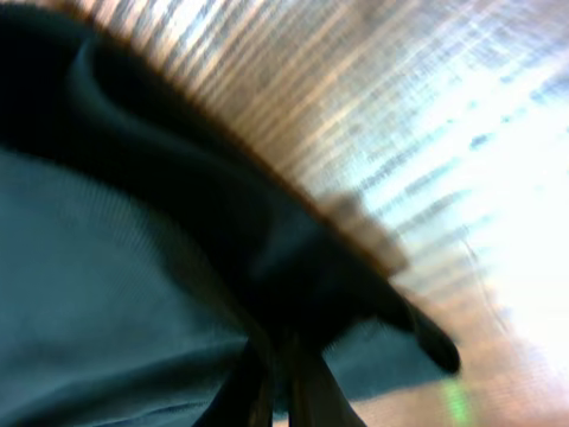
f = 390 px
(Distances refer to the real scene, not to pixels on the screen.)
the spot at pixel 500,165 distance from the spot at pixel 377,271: 4.9cm
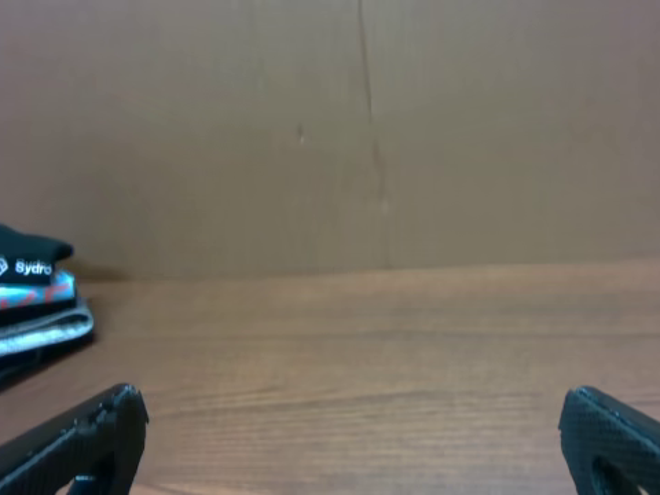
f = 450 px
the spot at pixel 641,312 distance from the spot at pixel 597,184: 17.4cm
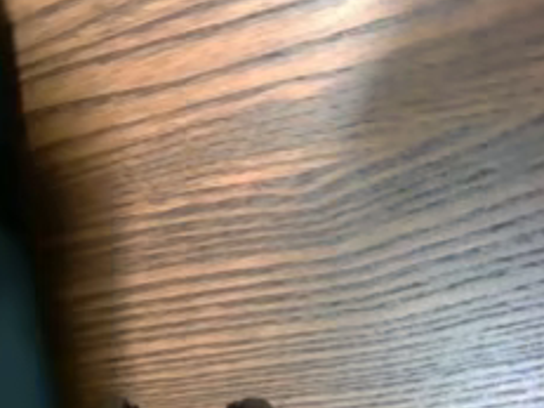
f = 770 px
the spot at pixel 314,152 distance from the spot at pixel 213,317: 5.6cm
